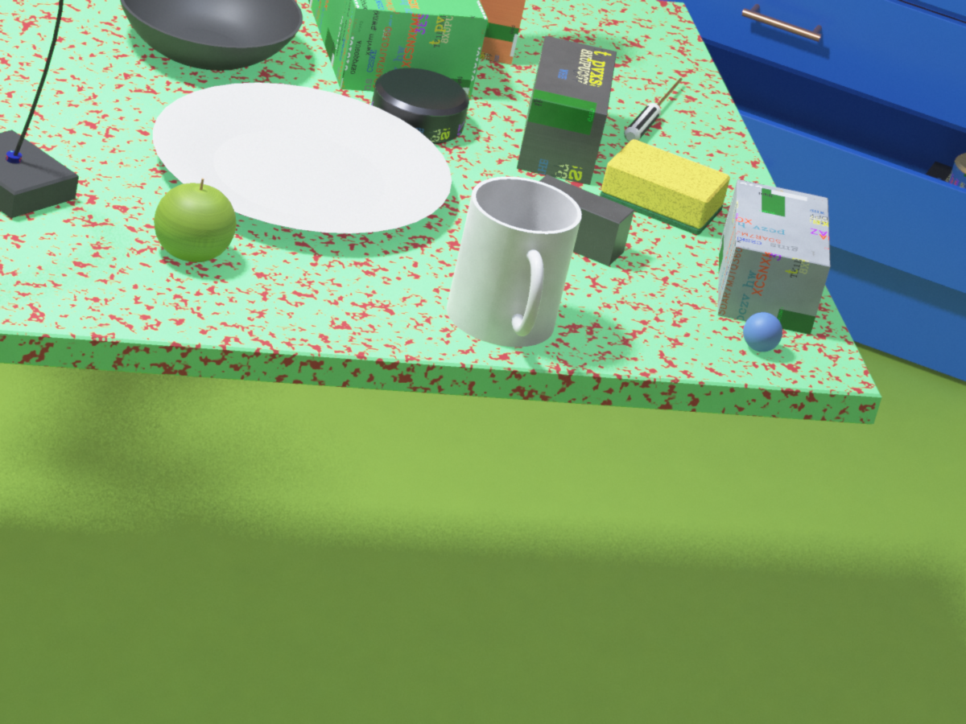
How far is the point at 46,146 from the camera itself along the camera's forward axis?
2861 millimetres

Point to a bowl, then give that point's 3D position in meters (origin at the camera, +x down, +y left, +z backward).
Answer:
[215,30], at (-0.303, 0.244, -3.101)

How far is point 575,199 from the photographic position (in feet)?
9.431

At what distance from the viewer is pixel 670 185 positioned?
2.948 meters

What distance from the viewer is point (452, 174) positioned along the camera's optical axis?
9.718 ft

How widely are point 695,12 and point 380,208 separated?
1.674m

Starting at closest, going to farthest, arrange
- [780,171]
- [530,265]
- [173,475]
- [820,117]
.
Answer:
[530,265] < [173,475] < [780,171] < [820,117]

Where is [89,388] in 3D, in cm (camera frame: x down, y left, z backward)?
(3.2, 46.7, -403.5)

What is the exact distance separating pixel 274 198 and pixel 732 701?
3.696 feet

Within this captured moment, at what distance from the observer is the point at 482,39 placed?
306.2 cm

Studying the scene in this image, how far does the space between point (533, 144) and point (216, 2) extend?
0.347m

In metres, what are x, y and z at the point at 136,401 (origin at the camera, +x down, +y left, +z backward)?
(0.047, 0.411, -4.031)

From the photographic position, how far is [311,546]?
384.7cm

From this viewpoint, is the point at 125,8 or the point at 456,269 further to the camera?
the point at 125,8

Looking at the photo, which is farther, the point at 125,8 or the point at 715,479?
the point at 715,479

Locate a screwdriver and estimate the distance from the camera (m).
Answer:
(646, 117), 3.097 m

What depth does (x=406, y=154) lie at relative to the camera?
294.9cm

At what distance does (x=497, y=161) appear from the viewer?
300.0 cm

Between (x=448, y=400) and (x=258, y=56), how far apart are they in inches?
47.91
